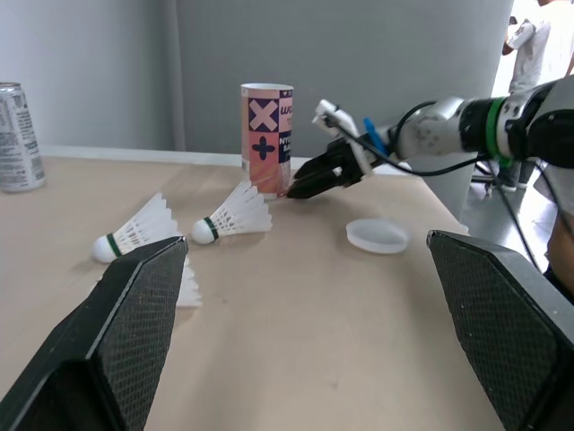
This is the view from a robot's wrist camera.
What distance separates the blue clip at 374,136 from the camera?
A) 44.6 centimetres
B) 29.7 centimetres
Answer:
A) 44.6 centimetres
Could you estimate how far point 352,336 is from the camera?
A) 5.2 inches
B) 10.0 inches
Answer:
B) 10.0 inches
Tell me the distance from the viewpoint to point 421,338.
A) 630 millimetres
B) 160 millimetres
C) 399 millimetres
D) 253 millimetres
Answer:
D) 253 millimetres
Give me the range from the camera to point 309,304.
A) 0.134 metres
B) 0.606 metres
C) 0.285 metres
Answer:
C) 0.285 metres
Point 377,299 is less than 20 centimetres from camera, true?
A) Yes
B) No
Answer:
B) No
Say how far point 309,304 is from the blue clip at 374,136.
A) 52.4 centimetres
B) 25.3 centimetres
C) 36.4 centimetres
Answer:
B) 25.3 centimetres
